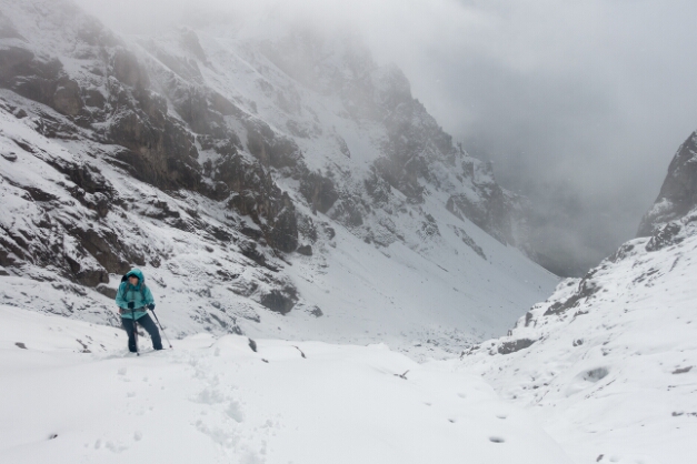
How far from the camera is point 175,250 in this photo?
40.2 metres

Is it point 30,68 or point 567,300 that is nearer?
point 567,300

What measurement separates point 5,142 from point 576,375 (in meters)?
38.4

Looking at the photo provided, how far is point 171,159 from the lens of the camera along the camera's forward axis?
51.7 m

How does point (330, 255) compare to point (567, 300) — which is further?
point (330, 255)

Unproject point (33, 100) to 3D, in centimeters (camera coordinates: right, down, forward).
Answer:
(-3398, -1423, 4369)

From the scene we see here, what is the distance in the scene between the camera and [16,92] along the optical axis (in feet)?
141

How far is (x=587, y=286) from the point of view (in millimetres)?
28297

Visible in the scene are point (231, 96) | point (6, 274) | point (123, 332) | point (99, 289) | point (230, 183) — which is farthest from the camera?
point (231, 96)

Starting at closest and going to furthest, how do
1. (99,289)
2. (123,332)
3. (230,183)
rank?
(123,332) → (99,289) → (230,183)

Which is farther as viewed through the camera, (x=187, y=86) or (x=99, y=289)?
(x=187, y=86)

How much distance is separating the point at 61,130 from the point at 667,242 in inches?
2292

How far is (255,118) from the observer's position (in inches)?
2854

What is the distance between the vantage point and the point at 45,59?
150 ft

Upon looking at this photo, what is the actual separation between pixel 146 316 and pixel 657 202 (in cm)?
6443

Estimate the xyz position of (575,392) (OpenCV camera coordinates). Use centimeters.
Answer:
(777, 550, 1385)

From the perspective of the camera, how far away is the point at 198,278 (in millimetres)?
39469

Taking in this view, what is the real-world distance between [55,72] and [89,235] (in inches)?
1066

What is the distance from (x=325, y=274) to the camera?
199 feet

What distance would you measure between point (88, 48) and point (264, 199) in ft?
93.3

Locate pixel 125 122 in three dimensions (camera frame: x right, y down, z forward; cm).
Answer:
(-2652, -1300, 4800)

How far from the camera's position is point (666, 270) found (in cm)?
2100

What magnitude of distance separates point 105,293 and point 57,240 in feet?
15.6
